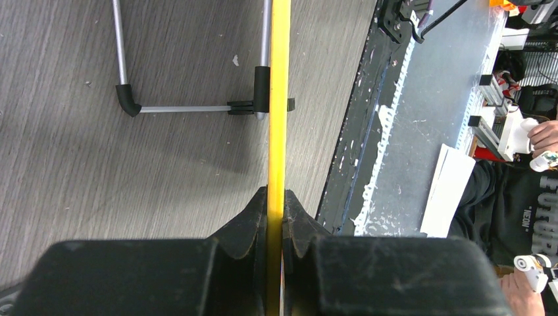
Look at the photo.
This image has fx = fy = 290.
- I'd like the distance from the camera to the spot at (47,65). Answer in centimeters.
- Relative to the camera, the spot at (47,65) sits at a depth of 19.2 cm.
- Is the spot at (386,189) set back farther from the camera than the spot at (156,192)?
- yes
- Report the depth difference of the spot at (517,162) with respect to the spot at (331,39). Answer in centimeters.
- How much farther the spot at (517,162) is than the spot at (331,39) from the camera: 61.3 cm.
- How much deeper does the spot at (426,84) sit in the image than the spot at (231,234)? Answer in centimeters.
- Measured from the camera, the spot at (426,84) sits behind the spot at (231,234) by 46.9 cm.
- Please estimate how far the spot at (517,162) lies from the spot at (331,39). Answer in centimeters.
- The 3D distance between the spot at (517,162) and the spot at (331,39) comes to 99.3 cm.
